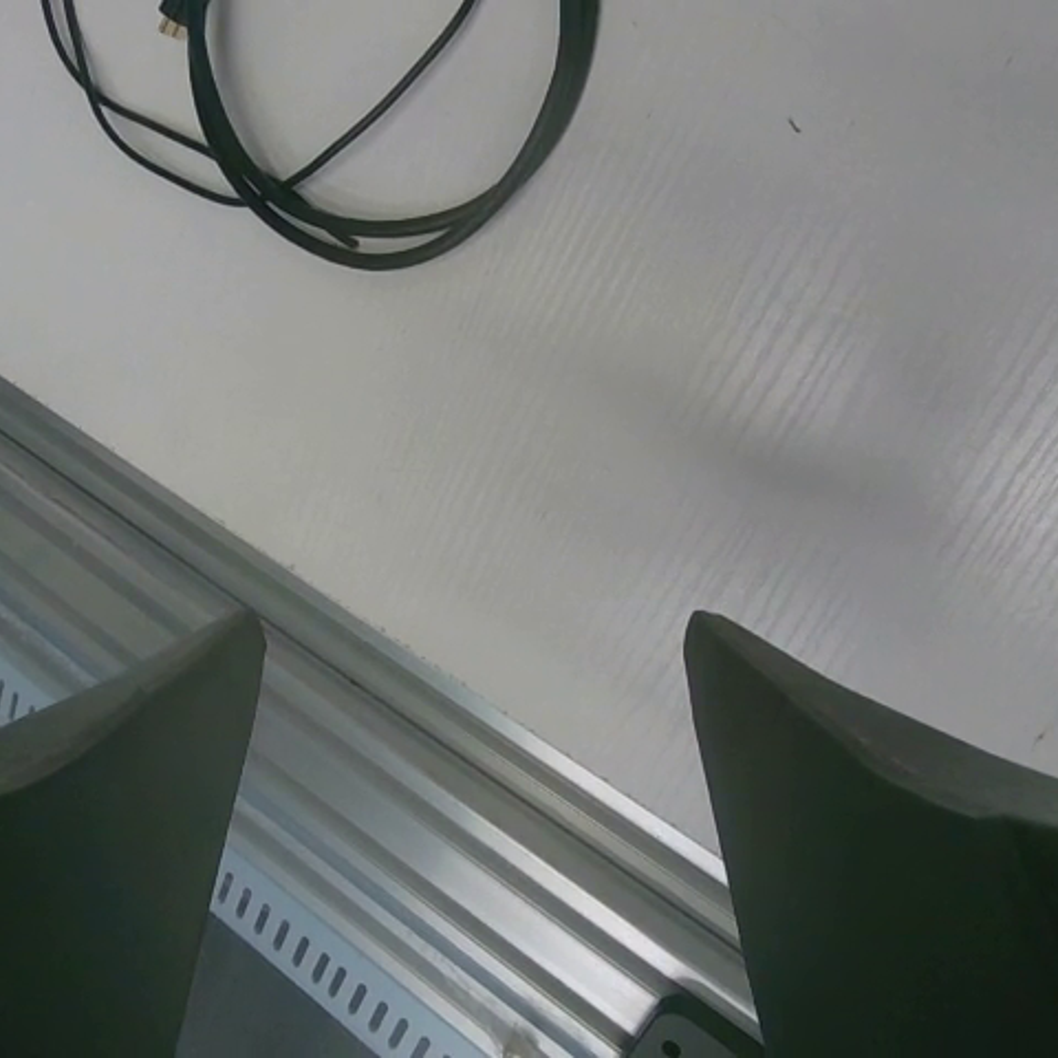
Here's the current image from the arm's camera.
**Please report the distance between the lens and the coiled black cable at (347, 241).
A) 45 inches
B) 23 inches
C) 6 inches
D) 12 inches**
D

